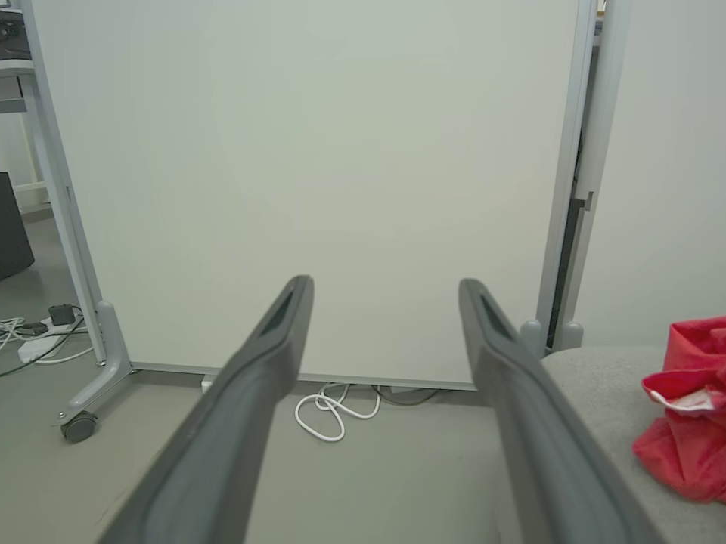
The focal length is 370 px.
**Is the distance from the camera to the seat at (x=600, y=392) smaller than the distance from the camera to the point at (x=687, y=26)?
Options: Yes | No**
Yes

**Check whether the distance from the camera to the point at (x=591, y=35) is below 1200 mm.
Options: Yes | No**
Yes

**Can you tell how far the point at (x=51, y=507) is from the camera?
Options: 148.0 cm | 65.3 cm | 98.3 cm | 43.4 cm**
65.3 cm

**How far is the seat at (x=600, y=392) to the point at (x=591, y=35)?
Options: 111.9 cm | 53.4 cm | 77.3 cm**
53.4 cm

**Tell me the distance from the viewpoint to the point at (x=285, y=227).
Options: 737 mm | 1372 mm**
737 mm

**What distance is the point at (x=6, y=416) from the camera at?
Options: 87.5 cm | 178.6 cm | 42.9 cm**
87.5 cm

